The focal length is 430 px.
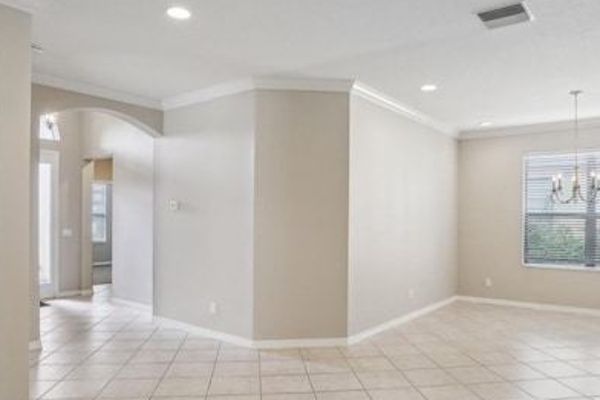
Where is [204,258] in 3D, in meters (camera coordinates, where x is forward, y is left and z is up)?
(5.01, 1.11, -0.69)

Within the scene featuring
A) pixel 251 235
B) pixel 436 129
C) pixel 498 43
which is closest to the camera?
pixel 498 43

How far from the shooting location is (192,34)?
3.57m

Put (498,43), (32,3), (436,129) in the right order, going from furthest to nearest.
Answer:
(436,129)
(498,43)
(32,3)

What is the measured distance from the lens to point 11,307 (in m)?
2.85

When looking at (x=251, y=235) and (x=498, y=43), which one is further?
(x=251, y=235)

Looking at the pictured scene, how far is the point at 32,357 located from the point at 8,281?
1842mm

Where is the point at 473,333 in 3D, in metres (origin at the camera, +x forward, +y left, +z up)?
(5.14, -2.16, -1.65)

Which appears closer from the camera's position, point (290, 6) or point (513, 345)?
point (290, 6)

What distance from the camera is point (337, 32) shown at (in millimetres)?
3483

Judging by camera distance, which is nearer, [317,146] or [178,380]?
[178,380]

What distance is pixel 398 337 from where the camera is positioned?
4932mm

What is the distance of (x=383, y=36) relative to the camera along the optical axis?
351 centimetres

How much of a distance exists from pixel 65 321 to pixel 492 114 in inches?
258

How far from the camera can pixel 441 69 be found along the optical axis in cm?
425

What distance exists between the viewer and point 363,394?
131 inches

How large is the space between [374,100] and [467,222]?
325 centimetres

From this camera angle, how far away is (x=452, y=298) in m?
7.09

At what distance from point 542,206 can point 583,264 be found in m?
1.04

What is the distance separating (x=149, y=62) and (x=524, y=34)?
130 inches

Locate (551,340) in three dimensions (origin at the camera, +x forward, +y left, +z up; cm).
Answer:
(480, -294, -164)

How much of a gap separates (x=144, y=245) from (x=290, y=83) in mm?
3659

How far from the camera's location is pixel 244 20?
10.8 ft
